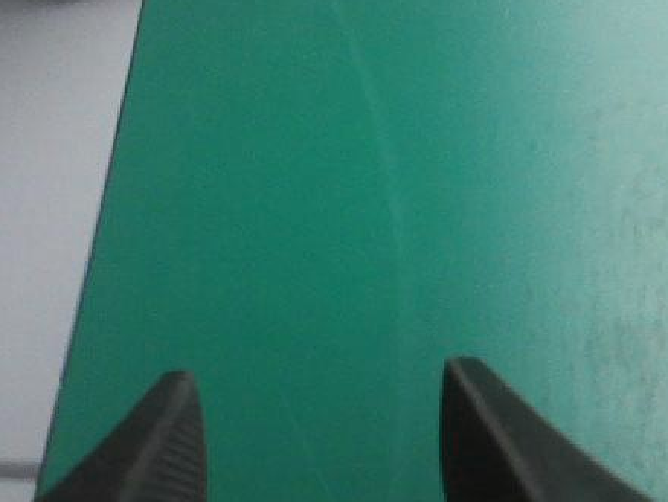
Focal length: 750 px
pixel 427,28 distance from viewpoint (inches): 17.8
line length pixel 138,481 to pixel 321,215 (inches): 13.6
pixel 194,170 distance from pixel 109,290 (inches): 3.6
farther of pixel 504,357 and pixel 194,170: pixel 194,170
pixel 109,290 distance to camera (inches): 17.9
